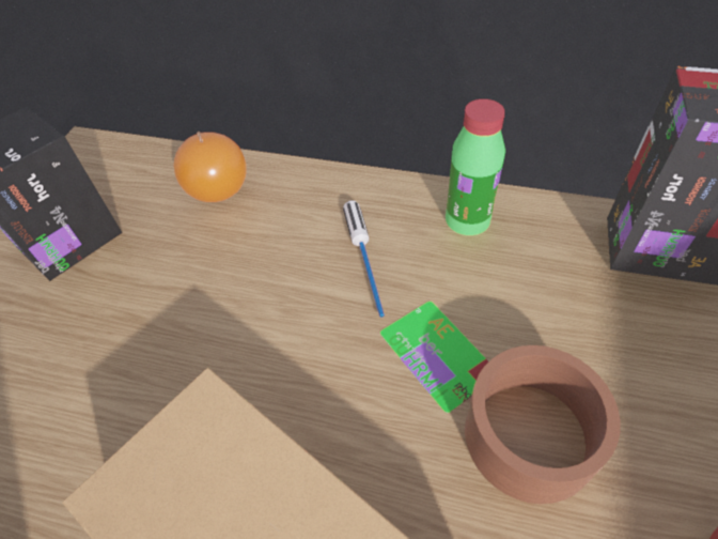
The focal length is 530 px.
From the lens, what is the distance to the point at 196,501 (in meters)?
0.287

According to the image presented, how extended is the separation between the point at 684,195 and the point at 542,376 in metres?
0.168

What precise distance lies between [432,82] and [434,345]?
6.231ft

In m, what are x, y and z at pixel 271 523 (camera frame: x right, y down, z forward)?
(-0.045, 0.132, 0.278)

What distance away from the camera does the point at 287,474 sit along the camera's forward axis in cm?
29.3

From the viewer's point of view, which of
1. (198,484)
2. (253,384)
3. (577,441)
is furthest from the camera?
(253,384)

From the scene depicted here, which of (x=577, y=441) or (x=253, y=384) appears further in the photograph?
(x=253, y=384)

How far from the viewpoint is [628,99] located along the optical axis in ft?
6.539

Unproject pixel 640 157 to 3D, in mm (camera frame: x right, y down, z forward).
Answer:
(227, -90, 423)

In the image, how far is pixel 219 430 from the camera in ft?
1.019

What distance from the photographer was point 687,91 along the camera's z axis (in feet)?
1.165

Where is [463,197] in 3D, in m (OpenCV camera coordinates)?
(0.091, -0.063, 0.459)

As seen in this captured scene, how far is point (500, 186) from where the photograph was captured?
0.531 meters

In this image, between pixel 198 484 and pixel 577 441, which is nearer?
pixel 198 484

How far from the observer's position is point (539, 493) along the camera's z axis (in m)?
0.330

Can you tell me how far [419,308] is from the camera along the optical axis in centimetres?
44.5

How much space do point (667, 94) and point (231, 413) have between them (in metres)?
0.375

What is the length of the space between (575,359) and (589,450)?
0.203 feet

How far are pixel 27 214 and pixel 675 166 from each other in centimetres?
49.6

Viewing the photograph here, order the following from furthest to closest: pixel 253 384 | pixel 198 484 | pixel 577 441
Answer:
pixel 253 384
pixel 577 441
pixel 198 484

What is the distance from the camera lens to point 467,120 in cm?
41.1

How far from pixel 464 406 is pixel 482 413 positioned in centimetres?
5.4
